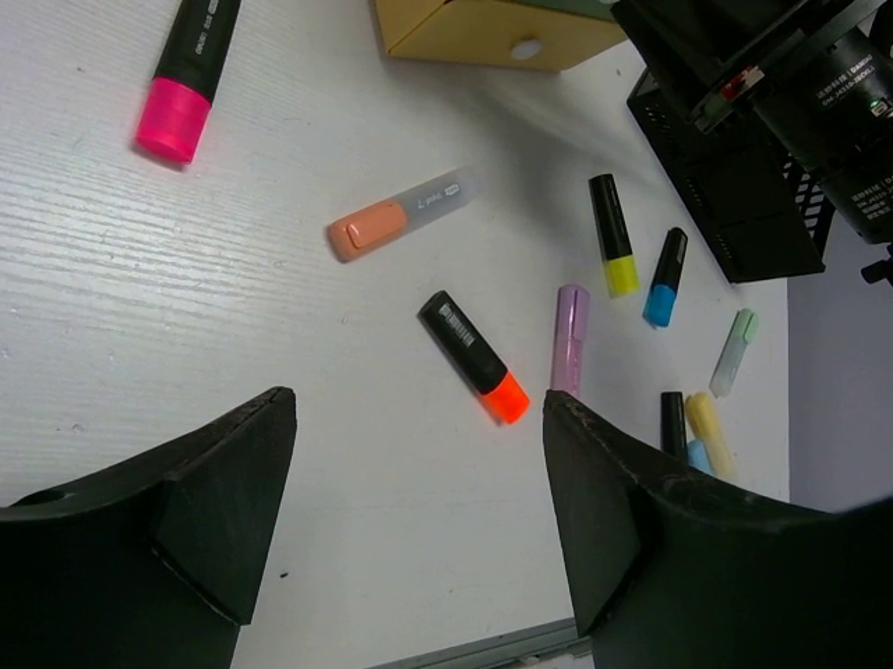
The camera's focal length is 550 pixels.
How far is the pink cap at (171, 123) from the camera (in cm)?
26.0
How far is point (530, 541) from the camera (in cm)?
40.8
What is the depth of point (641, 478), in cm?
8.4
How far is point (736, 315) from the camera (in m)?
0.628
